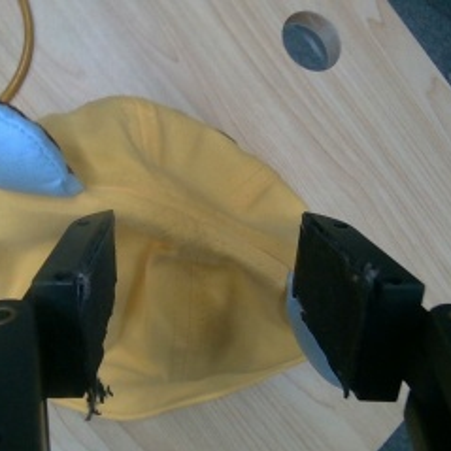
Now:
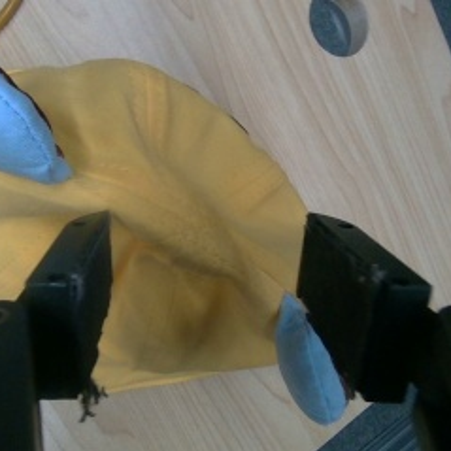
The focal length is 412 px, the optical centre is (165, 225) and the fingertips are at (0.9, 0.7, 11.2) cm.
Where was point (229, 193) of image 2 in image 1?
[226, 192]
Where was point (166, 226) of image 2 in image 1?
[168, 219]
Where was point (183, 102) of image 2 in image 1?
[173, 122]
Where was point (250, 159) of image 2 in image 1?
[240, 163]
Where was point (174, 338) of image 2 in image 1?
[199, 338]
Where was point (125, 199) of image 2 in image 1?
[129, 201]
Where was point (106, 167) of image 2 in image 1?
[111, 179]
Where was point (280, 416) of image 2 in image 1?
[327, 422]
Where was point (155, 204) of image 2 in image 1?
[156, 203]
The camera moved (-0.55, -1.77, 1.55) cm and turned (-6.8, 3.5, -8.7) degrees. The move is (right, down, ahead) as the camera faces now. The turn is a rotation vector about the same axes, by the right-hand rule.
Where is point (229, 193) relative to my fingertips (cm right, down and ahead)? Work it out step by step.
Match in image 1: (226, 192)
Lens distortion: small
Without the rotation = (226, 192) rotated by (6.8, -3.5, 8.7) degrees = (209, 151)
Shift in y = 151 - 193 = -42 px
Pixels from centre = 151 - 225 = -74 px
Depth = (focal length · move down - pixels from centre · move ahead) / shift = (412 · (-1.77) - (-74) · 1.55) / (-42) = (-729.24 - (-114.7)) / (-42) = -614.54 / (-42) = 14.6 cm
Right of the camera = (x - centre x) · depth / focal length = (229 - 165) · 14.6 / 412 = 2.3 cm
Down from the camera = (y - centre y) · depth / focal length = (193 - 225) · 14.6 / 412 = -1.1 cm
Offset = (right, down, depth) - fingertips = (2.3, -1.1, 14.6) - (0.9, 0.7, 11.2) = (1.4, -1.8, 3.4) cm
If I closed now, would that point be between the fingertips? no
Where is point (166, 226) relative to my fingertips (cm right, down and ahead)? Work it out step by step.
Match in image 1: (168, 219)
Lens distortion: small
Without the rotation = (168, 219) rotated by (6.8, -3.5, 8.7) degrees = (147, 169)
Shift in y = 169 - 226 = -57 px
Pixels from centre = 169 - 225 = -56 px
Depth = (focal length · move down - pixels from centre · move ahead) / shift = (412 · (-1.77) - (-56) · 1.55) / (-57) = (-729.24 - (-86.8)) / (-57) = -642.44 / (-57) = 11.3 cm
Right of the camera = (x - centre x) · depth / focal length = (166 - 165) · 11.3 / 412 = 0.0 cm
Down from the camera = (y - centre y) · depth / focal length = (226 - 225) · 11.3 / 412 = 0.0 cm
Offset = (right, down, depth) - fingertips = (0.0, 0.0, 11.3) - (0.9, 0.7, 11.2) = (-0.9, -0.7, 0.1) cm
If I closed now, would that point be between the fingertips? yes
